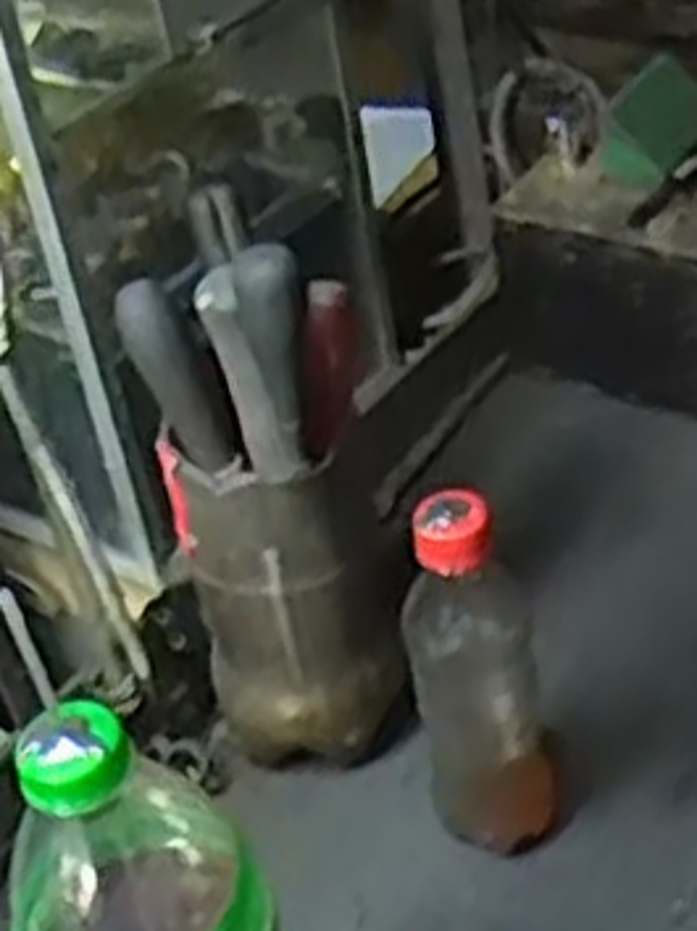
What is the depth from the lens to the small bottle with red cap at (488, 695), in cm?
72.3
